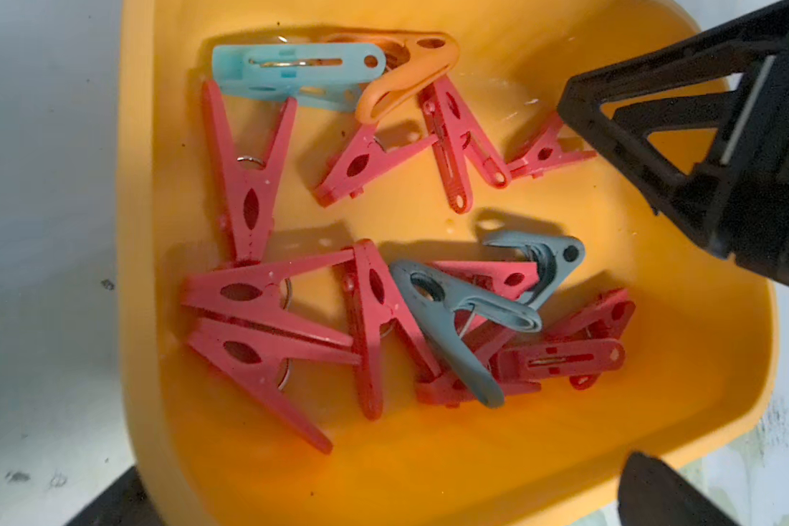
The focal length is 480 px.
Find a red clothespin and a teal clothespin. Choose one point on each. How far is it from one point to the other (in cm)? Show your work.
Red clothespin: pixel (249, 186), depth ≈ 15.3 cm
Teal clothespin: pixel (316, 76), depth ≈ 16.7 cm
Offset in the image plane ≈ 4.1 cm
Depth offset = 16.7 - 15.3 = 1.4 cm
Total distance = √(offset in the image plane² + depth offset²) = √(4.1² + 1.4²) = 4.3 cm
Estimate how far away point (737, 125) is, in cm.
13.2
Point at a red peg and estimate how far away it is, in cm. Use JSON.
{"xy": [244, 350], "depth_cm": 14.7}
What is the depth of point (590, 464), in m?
0.143
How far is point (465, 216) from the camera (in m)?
0.205
